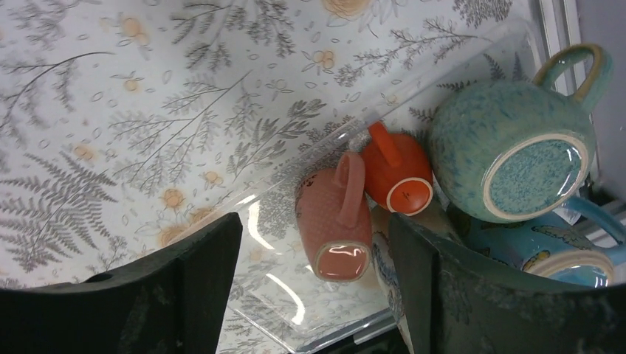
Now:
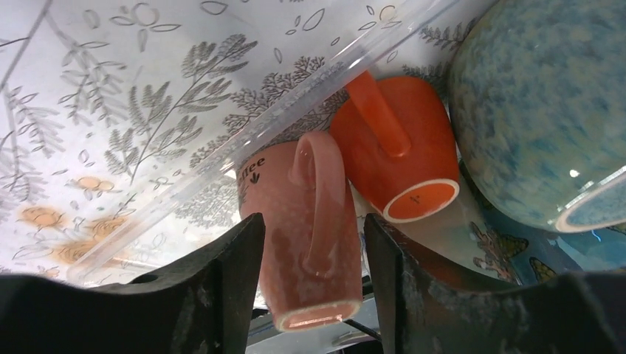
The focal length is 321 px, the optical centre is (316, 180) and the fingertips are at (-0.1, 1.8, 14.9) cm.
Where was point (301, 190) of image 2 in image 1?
[338, 187]
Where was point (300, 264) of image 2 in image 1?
[335, 219]
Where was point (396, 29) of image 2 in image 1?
[396, 107]
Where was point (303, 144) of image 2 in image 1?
[343, 158]
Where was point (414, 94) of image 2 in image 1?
[407, 141]
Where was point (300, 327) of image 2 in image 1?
[334, 279]
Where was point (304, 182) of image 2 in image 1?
[340, 183]
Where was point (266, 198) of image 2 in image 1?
[316, 191]
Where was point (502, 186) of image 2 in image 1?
[452, 178]
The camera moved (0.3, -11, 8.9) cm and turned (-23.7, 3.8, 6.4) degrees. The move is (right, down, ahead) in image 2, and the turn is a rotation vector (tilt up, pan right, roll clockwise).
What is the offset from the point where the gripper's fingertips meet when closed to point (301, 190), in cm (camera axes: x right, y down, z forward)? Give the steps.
Match in image 1: (338, 187)
Lens distortion: small
Corrected for the turn = (338, 187) rotated by (23.7, -3.8, -6.4) degrees = (310, 46)
Disparity in y = 46 - 190 = -144 px
Pixels from centre = 46 - 180 = -134 px
Depth = (focal length * move down - pixels from centre * move ahead) / disparity = (321 * (-11) - (-134) * 8.9) / (-144) = (-3531 - (-1192.6)) / (-144) = -2338.4 / (-144) = 16.2 cm
Right of the camera = (x - centre x) * depth / focal length = (301 - 316) * 16.2 / 321 = -0.8 cm
Down from the camera = (y - centre y) * depth / focal length = (190 - 180) * 16.2 / 321 = 0.5 cm
From the fingertips = (right, down, depth) - fingertips = (-0.8, 0.5, 16.2) - (-0.1, 1.8, 14.9) = (-0.7, -1.3, 1.3) cm
Between the fingers? no
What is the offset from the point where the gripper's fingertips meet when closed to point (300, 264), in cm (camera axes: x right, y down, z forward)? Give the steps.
Match in image 1: (335, 219)
Lens distortion: small
Corrected for the turn = (335, 219) rotated by (23.7, -3.8, -6.4) degrees = (310, 82)
Disparity in y = 82 - 264 = -182 px
Pixels from centre = 82 - 180 = -98 px
Depth = (focal length * move down - pixels from centre * move ahead) / disparity = (321 * (-11) - (-98) * 8.9) / (-182) = (-3531 - (-872.2)) / (-182) = -2658.8 / (-182) = 14.6 cm
Right of the camera = (x - centre x) * depth / focal length = (300 - 316) * 14.6 / 321 = -0.7 cm
Down from the camera = (y - centre y) * depth / focal length = (264 - 180) * 14.6 / 321 = 3.8 cm
From the fingertips = (right, down, depth) - fingertips = (-0.7, 3.8, 14.6) - (-0.1, 1.8, 14.9) = (-0.6, 2.0, -0.3) cm
Between the fingers? maybe
